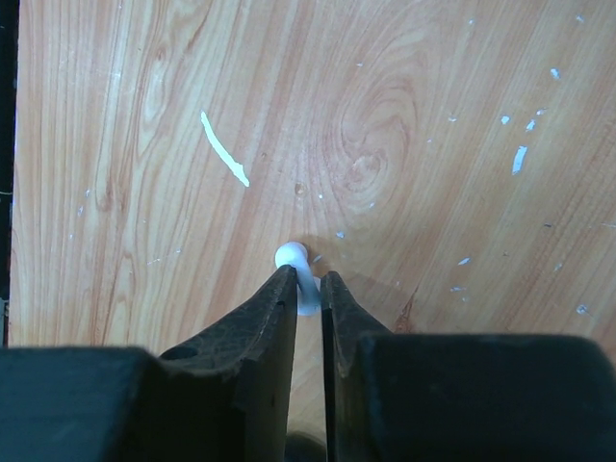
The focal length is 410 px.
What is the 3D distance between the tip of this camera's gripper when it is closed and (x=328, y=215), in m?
0.03

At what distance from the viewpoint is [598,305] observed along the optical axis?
13.0cm

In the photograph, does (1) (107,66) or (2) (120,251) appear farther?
(2) (120,251)

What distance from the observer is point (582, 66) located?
11.5cm

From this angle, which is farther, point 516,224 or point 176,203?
point 176,203

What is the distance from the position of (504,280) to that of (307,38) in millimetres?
107

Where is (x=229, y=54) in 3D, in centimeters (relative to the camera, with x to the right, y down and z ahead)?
(-2.9, -6.5, 15.3)

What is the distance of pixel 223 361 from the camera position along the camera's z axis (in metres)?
0.07

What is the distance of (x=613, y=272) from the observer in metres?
0.13

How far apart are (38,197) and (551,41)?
0.746ft

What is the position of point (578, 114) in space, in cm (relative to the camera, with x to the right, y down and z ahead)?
(8.0, -3.5, 11.8)

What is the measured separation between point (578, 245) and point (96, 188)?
197mm

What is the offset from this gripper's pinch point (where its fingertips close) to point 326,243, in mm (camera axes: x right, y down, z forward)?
(7, -12, 10)

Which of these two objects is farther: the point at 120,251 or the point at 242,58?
the point at 120,251

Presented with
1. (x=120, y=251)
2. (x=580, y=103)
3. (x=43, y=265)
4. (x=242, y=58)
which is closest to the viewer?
(x=580, y=103)

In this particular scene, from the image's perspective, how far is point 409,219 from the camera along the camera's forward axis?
0.14 meters

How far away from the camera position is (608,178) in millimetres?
120

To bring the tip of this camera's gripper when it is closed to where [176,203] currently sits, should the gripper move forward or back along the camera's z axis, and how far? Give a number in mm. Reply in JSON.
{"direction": "forward", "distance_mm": 30}

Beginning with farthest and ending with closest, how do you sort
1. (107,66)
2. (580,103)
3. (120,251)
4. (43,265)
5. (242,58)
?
(43,265) > (120,251) > (107,66) > (242,58) > (580,103)

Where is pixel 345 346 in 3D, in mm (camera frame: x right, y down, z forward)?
(7, 22, 80)

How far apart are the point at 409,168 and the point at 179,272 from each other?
0.369 feet

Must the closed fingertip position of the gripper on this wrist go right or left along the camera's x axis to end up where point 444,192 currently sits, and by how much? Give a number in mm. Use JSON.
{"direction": "right", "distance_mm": 46}

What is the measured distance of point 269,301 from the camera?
0.365 feet

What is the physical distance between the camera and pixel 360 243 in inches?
6.08

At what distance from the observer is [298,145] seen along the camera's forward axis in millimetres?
153

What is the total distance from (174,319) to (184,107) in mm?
98

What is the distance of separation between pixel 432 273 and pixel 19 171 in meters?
0.20
